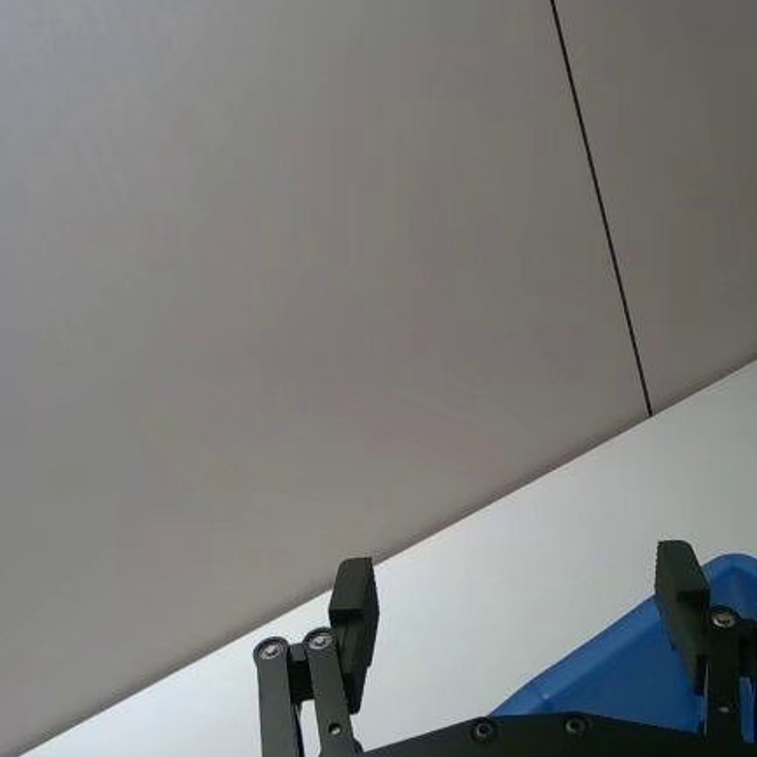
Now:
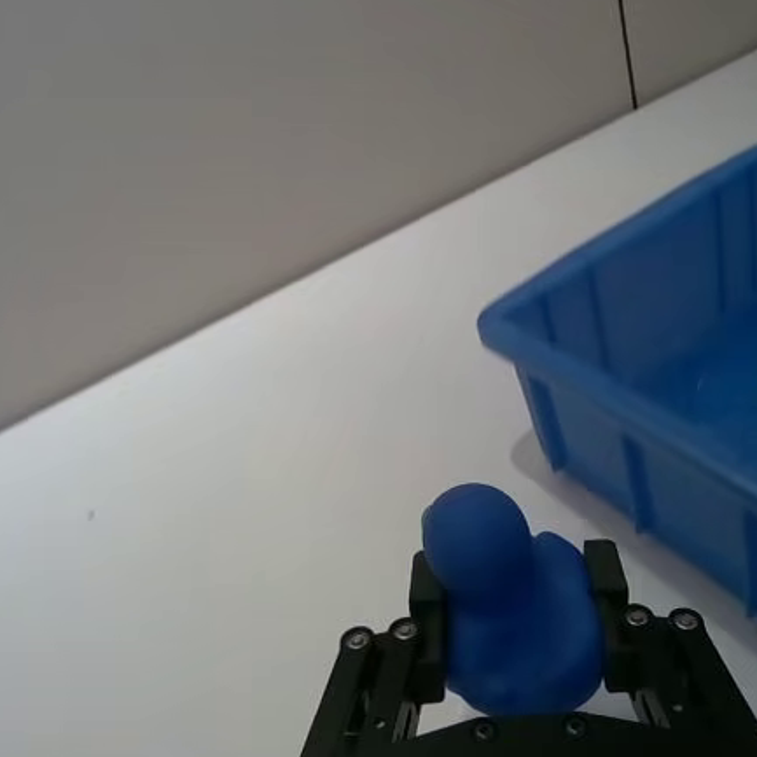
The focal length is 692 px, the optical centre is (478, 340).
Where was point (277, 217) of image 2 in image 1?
[311, 534]
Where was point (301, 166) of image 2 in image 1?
[336, 489]
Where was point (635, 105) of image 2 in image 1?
[650, 412]
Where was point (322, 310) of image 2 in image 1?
hidden
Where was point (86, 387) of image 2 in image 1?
[124, 695]
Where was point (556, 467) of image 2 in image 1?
out of view
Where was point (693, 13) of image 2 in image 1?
[703, 327]
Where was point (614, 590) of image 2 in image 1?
on the gripper
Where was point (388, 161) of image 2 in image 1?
[415, 478]
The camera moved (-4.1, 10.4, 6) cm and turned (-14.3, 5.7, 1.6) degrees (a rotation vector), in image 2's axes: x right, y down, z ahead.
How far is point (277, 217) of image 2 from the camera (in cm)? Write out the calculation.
In image 1: (311, 534)
Lens distortion: small
Without the rotation = (311, 534) rotated by (14.3, -5.7, -1.6) degrees = (247, 365)
Disparity in y = 365 - 217 = 148 px
Pixels from centre = 365 - 340 = 25 px
Depth = (focal length × move down - pixels from centre × move ahead) / disparity = (692 × 10.4 - 25 × 6) / 148 = (7196.8 - 150) / 148 = 7046.8 / 148 = 47.6 cm
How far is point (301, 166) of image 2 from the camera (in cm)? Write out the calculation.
In image 1: (336, 489)
Lens distortion: small
Without the rotation = (336, 489) rotated by (14.3, -5.7, -1.6) degrees = (268, 320)
Disparity in y = 320 - 166 = 154 px
Pixels from centre = 320 - 340 = -20 px
Depth = (focal length × move down - pixels from centre × move ahead) / disparity = (692 × 10.4 - (-20) × 6) / 154 = (7196.8 - (-120)) / 154 = 7316.8 / 154 = 47.5 cm
